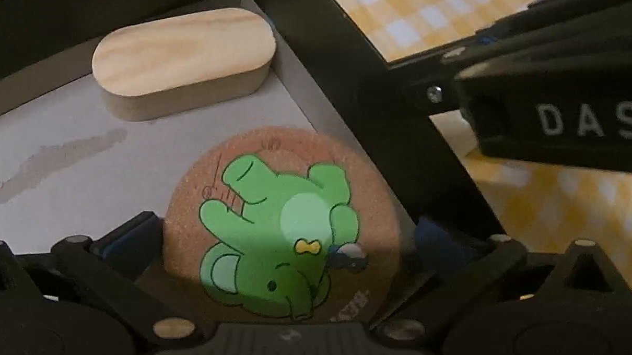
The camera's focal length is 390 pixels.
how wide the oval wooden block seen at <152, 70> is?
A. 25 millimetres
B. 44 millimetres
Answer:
B
